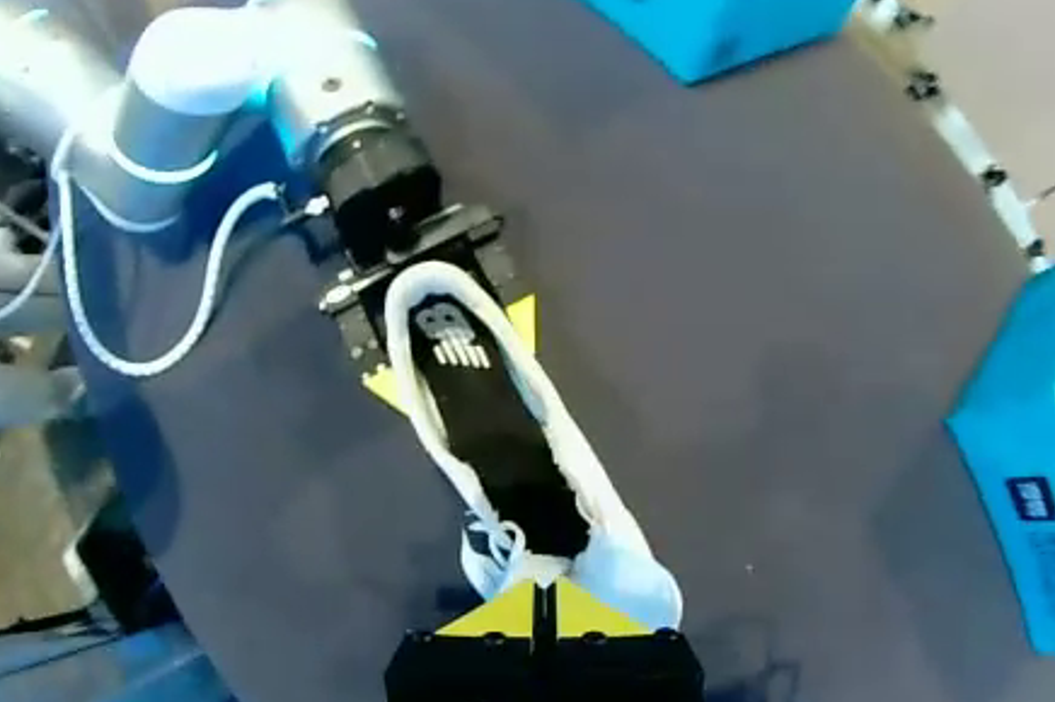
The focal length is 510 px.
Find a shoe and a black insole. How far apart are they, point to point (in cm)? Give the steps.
Shoe: pixel (548, 519), depth ≈ 29.2 cm
Black insole: pixel (494, 434), depth ≈ 31.3 cm
Gap in the image plane ≈ 5.8 cm
Depth gap = 31.3 - 29.2 = 2.1 cm
Straight-line distance = √(gap in the image plane² + depth gap²) = √(5.8² + 2.1²) = 6.2 cm
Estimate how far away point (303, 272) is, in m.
0.36
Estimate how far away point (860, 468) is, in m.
0.36
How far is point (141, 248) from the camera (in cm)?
35.9
